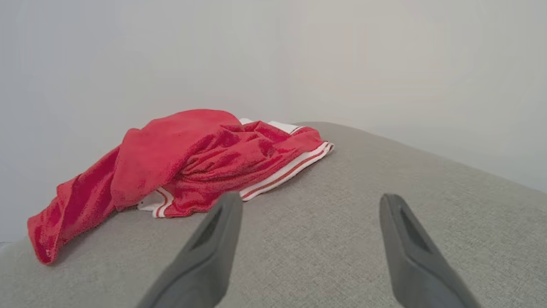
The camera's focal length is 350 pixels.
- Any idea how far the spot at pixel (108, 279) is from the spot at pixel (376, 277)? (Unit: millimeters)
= 223
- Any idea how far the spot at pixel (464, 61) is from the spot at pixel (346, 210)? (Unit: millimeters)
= 284
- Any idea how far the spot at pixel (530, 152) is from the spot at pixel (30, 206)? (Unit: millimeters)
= 1010
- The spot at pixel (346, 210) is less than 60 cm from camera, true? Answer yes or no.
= yes
